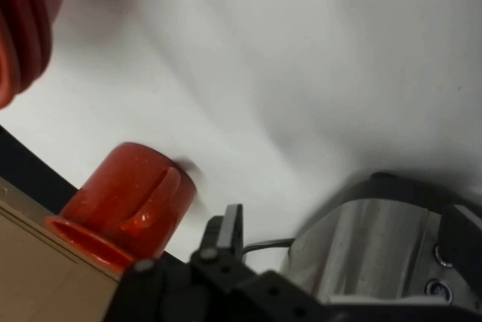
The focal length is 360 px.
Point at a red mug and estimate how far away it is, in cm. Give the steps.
Pixel: (118, 219)
Opposite edges: (91, 175), (164, 247)
Span in pixels = sqrt((164 - 91)^2 + (247 - 175)^2) = 103 px
Actual span ≈ 7.8 cm
Depth = focal length * actual span / span in pixels = 360 * 7.8 / 103 = 27.3 cm
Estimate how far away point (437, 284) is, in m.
0.15
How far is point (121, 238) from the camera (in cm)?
25.1
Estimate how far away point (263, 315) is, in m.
0.09
